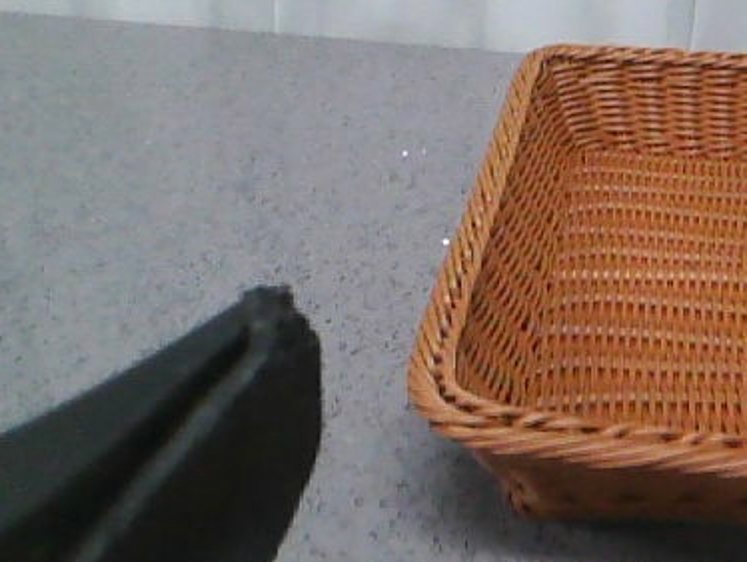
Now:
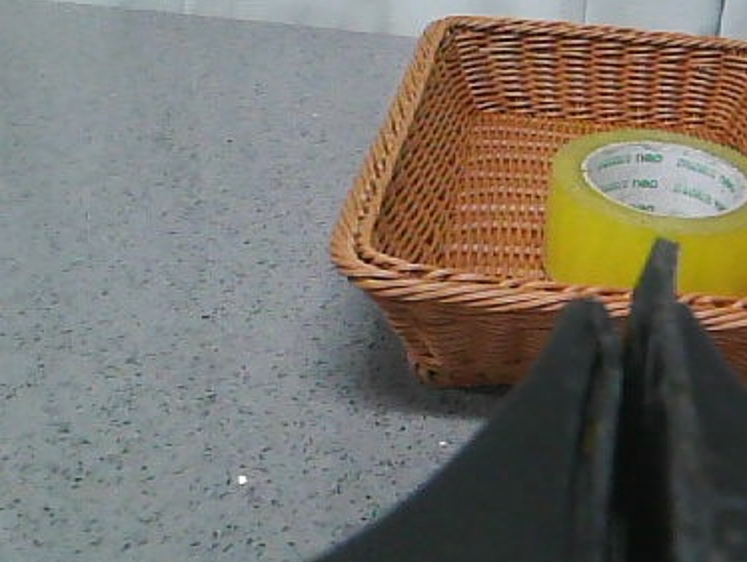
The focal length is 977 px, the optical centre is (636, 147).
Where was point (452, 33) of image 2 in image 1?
[549, 64]
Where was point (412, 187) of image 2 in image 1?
[504, 266]
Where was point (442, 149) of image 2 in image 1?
[538, 206]
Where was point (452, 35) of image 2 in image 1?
[549, 66]
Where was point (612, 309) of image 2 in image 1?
[734, 467]
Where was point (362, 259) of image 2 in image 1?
[444, 397]
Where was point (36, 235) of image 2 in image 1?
[107, 314]
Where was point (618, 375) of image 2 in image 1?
on the gripper
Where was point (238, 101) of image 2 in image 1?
[325, 137]
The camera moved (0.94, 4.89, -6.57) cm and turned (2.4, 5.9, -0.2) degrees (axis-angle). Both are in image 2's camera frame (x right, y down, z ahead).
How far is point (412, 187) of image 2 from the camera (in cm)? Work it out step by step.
In image 1: (504, 266)
Lens distortion: small
Corrected for the turn = (504, 266) rotated by (-2.4, -5.9, 0.2) degrees = (398, 310)
Shift in y = 310 − 187 = 123 px
Pixels from centre = 310 − 147 = 163 px
Depth = (focal length × move down − pixels from centre × move ahead) ÷ shift = (977 × 4.89 − 163 × (-6.57)) ÷ 123 = (4777.53 − (-1070.91)) ÷ 123 = 5848.44 ÷ 123 = 47.5 cm
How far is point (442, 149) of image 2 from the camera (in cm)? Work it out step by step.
In image 1: (538, 206)
Lens distortion: small
Corrected for the turn = (538, 206) rotated by (-2.4, -5.9, 0.2) degrees = (434, 248)
Shift in y = 248 − 149 = 99 px
Pixels from centre = 248 − 147 = 101 px
Depth = (focal length × move down − pixels from centre × move ahead) ÷ shift = (977 × 4.89 − 101 × (-6.57)) ÷ 99 = (4777.53 − (-663.57)) ÷ 99 = 5441.1 ÷ 99 = 55.0 cm
